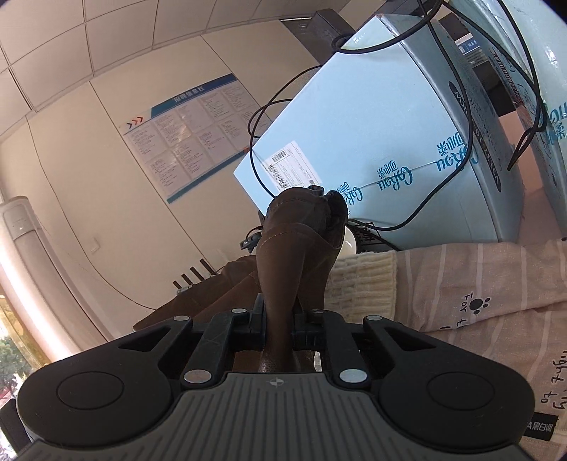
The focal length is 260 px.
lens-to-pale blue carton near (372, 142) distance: 26 centimetres
